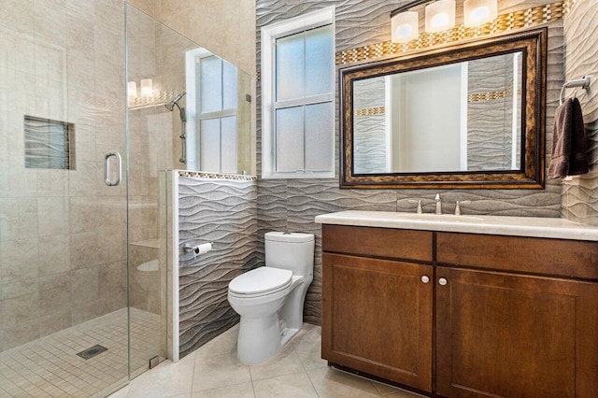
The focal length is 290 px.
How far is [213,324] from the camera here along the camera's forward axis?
2109mm

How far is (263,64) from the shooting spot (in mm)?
2516

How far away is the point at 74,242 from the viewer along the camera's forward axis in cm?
216

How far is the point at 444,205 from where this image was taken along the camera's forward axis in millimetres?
1843

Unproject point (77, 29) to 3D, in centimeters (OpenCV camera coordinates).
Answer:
(-170, -130, 226)

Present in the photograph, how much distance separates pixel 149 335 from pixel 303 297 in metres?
1.04

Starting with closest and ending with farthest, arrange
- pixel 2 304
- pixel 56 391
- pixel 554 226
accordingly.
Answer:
pixel 554 226 < pixel 56 391 < pixel 2 304

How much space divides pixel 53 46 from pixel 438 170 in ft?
9.15

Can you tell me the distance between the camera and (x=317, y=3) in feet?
7.44

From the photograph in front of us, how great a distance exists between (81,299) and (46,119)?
129cm

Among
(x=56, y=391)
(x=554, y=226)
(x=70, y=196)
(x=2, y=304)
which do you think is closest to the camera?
(x=554, y=226)

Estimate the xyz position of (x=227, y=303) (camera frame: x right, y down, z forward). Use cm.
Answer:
(-55, 79, 225)

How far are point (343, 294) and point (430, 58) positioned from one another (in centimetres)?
156

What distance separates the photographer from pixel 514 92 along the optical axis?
1684 millimetres

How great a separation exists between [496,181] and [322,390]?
152 centimetres

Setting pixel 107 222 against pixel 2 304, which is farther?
pixel 107 222

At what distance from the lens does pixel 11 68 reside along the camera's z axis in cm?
181

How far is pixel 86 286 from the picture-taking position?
86.6 inches

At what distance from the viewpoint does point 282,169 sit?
2.56 m

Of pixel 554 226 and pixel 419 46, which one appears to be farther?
pixel 419 46

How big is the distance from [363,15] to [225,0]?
1.33 m

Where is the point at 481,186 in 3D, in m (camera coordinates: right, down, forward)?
(1.08, -0.07, 1.75)

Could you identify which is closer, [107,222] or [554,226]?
[554,226]
